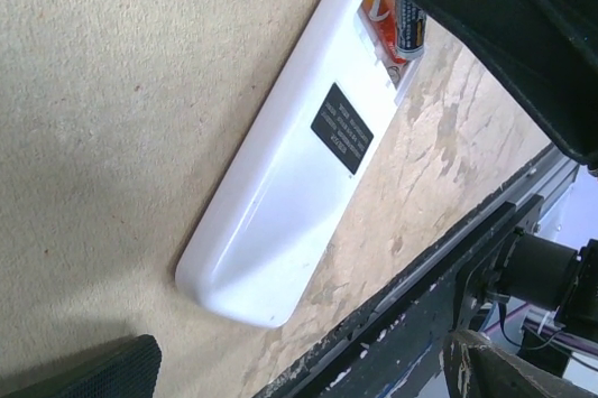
* **tool tip to the dark battery along axis:** 78 mm
* **sideways alignment to the dark battery:** 33 mm to the right
